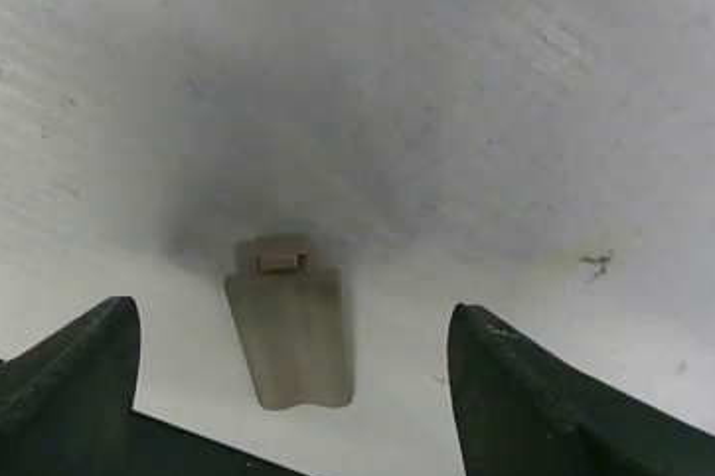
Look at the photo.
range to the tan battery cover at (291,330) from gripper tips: 24 mm
